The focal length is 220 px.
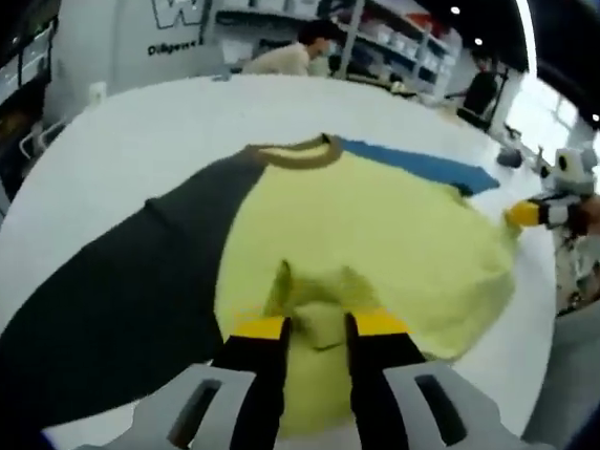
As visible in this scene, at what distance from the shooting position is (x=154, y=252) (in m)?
0.14

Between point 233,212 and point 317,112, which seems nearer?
point 233,212

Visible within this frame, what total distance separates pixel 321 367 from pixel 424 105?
4.893 ft

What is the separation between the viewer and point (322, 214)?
0.656ft

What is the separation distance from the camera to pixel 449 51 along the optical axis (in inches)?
104.54

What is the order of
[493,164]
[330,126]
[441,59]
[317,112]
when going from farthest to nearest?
[441,59] > [493,164] > [317,112] > [330,126]

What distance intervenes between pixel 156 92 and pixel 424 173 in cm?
72.6

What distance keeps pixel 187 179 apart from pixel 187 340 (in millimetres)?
159

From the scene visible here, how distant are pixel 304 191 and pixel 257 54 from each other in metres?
2.66

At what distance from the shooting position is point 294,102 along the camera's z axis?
481 millimetres

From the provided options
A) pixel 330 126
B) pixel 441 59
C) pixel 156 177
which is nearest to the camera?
pixel 156 177

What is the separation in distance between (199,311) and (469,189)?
0.40 meters

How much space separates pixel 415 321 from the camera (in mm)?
133

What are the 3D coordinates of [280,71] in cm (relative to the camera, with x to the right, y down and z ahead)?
(-11.9, -83.4, 101.3)

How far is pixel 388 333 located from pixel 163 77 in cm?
272.3

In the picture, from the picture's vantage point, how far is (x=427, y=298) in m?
0.15

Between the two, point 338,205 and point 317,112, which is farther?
point 317,112

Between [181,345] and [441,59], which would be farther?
[441,59]

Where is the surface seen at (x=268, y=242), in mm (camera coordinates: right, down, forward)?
(-24, 13, 168)

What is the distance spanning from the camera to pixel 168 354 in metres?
0.10

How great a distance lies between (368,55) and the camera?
247.7cm

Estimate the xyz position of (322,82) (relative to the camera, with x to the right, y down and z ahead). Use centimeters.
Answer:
(8.9, -60.6, 80.9)

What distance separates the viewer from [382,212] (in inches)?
8.53
